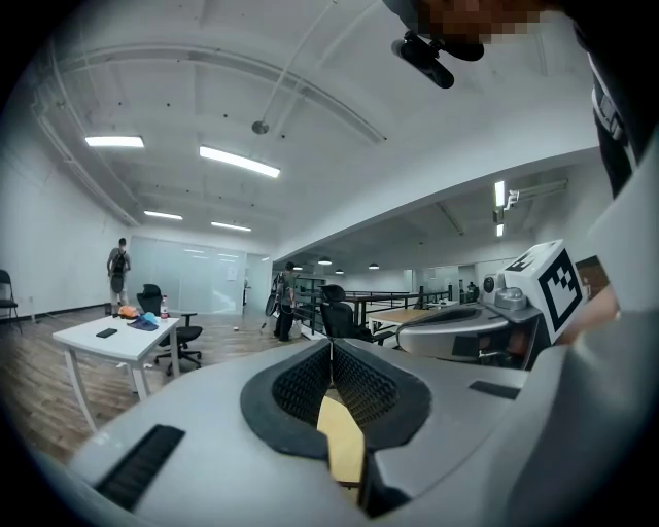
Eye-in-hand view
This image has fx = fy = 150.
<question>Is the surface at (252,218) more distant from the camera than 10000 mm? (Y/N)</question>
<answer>N</answer>
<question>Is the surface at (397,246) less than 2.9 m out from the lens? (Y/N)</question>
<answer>N</answer>
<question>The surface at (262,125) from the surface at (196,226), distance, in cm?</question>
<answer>around 517.2 cm</answer>
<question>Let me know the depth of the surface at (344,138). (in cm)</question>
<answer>around 234.2 cm</answer>
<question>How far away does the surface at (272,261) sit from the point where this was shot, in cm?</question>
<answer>around 599.1 cm</answer>
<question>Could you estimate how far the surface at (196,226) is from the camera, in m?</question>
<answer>around 4.496 m</answer>
